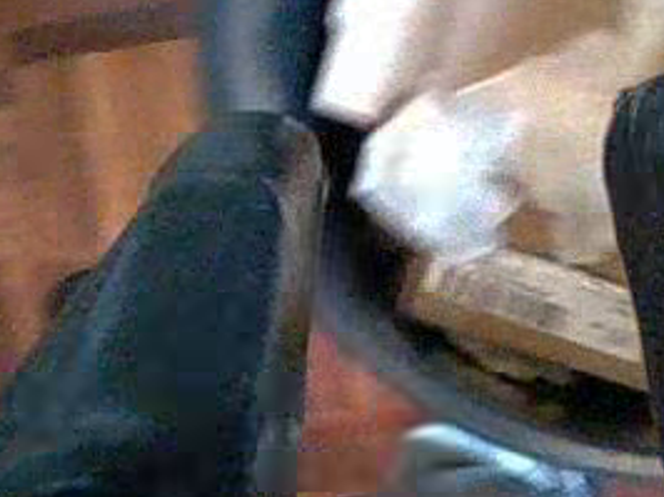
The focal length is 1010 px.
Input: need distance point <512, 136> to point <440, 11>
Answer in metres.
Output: About 0.067 m.
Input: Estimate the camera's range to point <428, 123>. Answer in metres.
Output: I'd say 0.452 m.
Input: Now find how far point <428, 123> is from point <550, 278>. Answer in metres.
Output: roughly 0.088 m
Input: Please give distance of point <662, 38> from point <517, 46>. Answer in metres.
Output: That's roughly 0.067 m.
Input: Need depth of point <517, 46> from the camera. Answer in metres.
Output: 0.471 m from the camera.
